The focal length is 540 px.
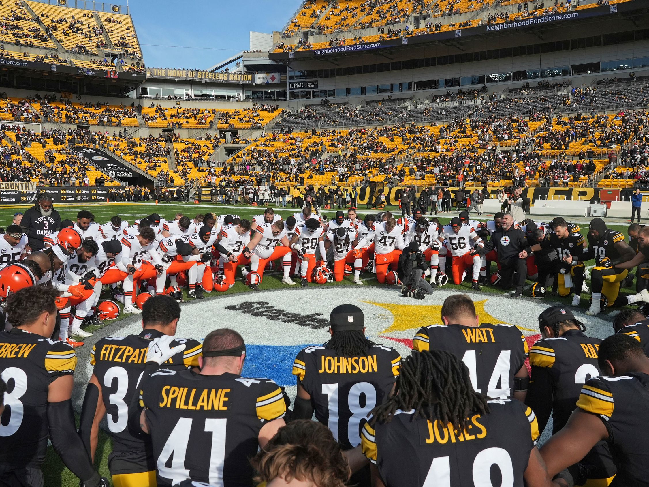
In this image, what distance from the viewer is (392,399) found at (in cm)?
267

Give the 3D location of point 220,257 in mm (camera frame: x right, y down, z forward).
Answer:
(-2217, 306, 11655)

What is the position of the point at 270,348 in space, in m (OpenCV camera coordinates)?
(-0.72, 1.40, 7.22)

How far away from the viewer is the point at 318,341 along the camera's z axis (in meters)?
7.58

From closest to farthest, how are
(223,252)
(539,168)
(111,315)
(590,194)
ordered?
1. (111,315)
2. (223,252)
3. (590,194)
4. (539,168)

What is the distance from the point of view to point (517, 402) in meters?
2.65

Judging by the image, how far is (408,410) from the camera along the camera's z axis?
259 cm

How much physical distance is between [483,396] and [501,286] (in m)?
9.19

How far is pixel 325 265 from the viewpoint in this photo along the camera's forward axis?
12457 mm

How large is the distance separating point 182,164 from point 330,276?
44635mm

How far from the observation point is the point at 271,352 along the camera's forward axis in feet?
23.0

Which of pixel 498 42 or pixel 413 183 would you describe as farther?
pixel 498 42

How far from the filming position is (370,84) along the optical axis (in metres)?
60.9

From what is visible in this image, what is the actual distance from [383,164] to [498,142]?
9294mm

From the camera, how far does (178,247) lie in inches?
404

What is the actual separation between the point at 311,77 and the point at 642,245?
60490mm

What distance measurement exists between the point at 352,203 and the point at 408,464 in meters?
28.9

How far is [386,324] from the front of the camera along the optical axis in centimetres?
844

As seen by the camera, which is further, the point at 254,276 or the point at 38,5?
the point at 38,5

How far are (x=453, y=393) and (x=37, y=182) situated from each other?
42.6m

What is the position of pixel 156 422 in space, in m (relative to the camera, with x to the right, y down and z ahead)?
(-0.92, 0.99, 3.00)

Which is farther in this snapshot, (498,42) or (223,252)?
(498,42)

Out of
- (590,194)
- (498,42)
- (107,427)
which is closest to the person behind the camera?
(107,427)
